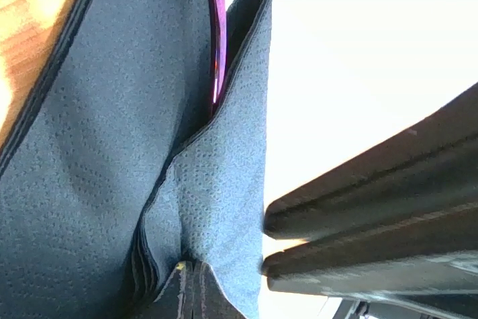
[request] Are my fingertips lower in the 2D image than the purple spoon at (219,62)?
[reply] yes
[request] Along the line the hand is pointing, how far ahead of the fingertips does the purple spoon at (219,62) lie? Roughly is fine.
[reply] ~1 in
